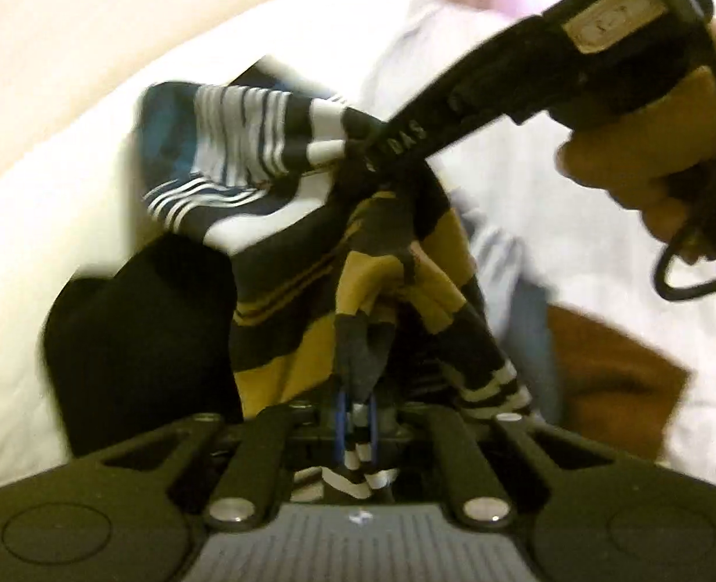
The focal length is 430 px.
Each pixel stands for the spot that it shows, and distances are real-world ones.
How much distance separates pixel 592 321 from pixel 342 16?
0.542 metres

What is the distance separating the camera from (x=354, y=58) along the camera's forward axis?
21.85 inches

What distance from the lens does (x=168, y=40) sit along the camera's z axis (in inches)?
15.97

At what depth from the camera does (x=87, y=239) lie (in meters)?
0.240

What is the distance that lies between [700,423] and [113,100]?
2.104 ft

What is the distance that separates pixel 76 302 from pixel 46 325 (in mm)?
25

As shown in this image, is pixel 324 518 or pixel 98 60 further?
pixel 98 60

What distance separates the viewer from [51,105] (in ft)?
0.953

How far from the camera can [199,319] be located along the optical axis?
0.211 metres

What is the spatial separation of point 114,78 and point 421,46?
1.696ft

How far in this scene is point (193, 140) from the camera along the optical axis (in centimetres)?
25.9

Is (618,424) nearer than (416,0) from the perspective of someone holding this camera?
Yes

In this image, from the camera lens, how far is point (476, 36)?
69.6 centimetres

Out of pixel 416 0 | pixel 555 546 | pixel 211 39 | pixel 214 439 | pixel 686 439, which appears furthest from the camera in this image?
pixel 416 0

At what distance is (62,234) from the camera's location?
0.755 ft

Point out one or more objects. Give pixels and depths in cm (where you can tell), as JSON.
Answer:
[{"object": "brown cloth", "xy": [618, 375], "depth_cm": 35.3}, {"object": "white pillow", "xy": [20, 259], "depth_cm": 20.8}, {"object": "striped shirt", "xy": [304, 271]}, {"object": "black garment", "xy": [136, 341], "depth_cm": 20.8}]

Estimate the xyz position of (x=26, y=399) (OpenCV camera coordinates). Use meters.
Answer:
(-0.199, 0.064, 0.197)

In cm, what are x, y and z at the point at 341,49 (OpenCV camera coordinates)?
(-2.5, -33.4, 53.5)
